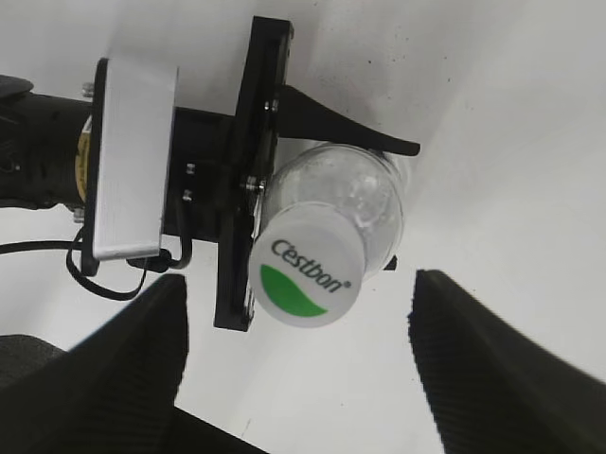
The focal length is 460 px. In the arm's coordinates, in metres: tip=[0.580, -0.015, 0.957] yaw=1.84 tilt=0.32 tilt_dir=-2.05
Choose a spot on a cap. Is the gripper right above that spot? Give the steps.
Cap: pixel (305, 276)
Going straight down, the gripper lands at: (304, 299)
Offset right in the image ≈ 0.001 m
Offset up in the image ≈ 0.006 m
Image right, in the arm's axes = (cos(yaw), sin(yaw)) = (cos(1.84), sin(1.84)) = (-0.266, 0.964)
Image up, in the arm's axes = (-sin(yaw), cos(yaw)) = (-0.964, -0.266)
Move = offset right × image right + offset up × image up = 0.001 × (-0.266, 0.964) + 0.006 × (-0.964, -0.266) = (-0.006, -0.001) m
Target = tip + move = (0.580, -0.015) + (-0.006, -0.001) = (0.574, -0.016) m
Length of the move = √((-0.006)² + (-0.001)²) = 0.006 m
Lined up (within 0.02 m)? 0.006 < 0.02, so yes
